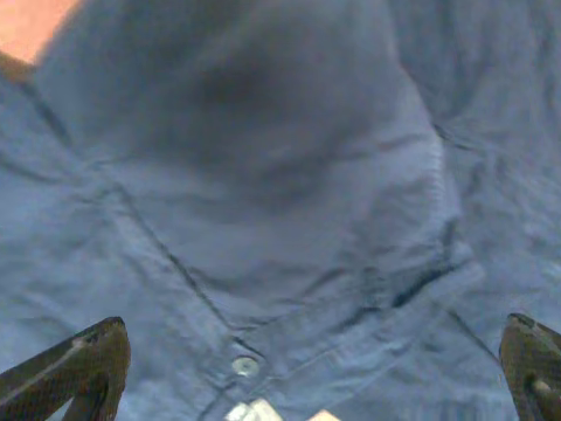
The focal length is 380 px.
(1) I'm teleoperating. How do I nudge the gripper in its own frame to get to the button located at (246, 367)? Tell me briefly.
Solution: Estimate: 5.0 cm left, 15.9 cm down and 14.0 cm forward.
